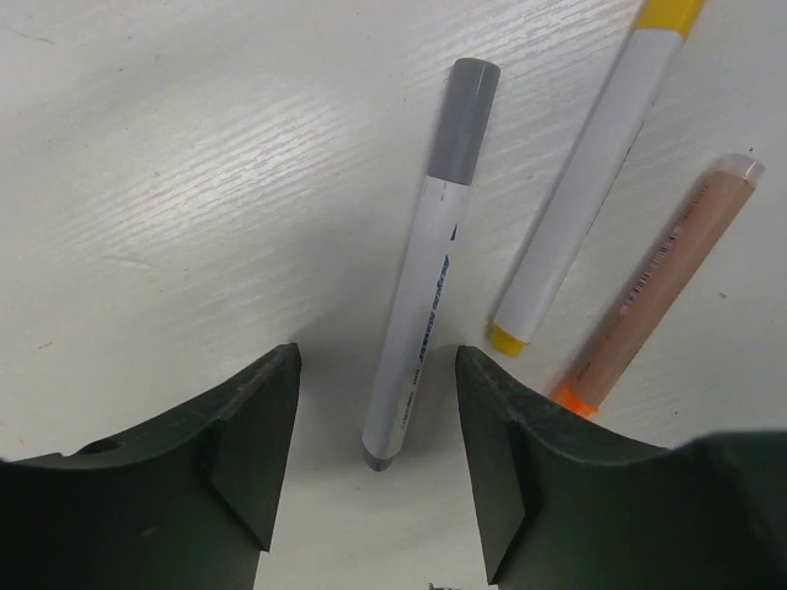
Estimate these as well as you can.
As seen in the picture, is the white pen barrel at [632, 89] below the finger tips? No
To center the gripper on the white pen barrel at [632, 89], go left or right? Right
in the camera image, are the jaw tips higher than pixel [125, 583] Yes
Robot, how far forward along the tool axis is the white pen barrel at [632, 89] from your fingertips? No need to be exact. About 4cm
